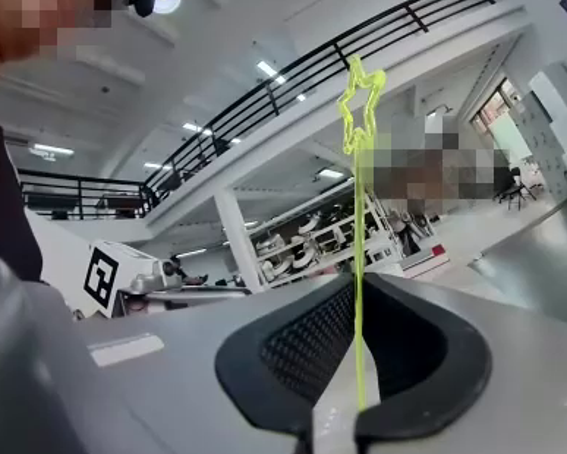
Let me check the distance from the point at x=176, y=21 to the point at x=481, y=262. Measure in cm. ~720.3 centimetres
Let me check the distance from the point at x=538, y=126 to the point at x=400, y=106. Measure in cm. ~239.5 centimetres
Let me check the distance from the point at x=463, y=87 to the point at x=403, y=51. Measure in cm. ~261.9 centimetres
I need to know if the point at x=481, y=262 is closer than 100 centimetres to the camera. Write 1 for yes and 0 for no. 0
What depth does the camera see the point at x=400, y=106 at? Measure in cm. ~310.8 centimetres
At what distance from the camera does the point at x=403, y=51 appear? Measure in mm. ~1849 millimetres
